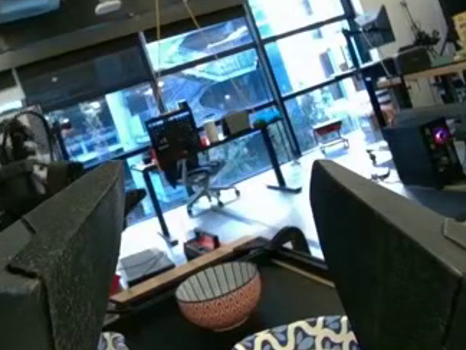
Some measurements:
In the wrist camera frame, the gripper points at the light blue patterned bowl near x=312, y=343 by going down.
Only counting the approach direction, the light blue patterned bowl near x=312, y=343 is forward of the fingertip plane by 25 cm.
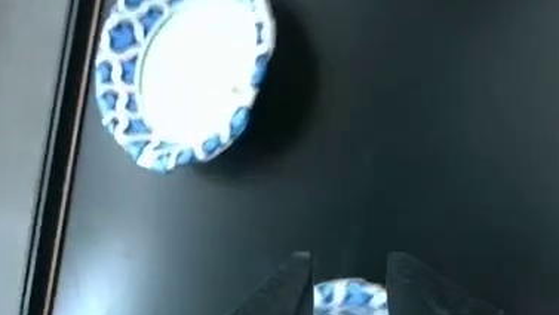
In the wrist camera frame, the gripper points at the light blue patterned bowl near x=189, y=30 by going up.
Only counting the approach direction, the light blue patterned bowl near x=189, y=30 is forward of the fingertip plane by 35 cm.
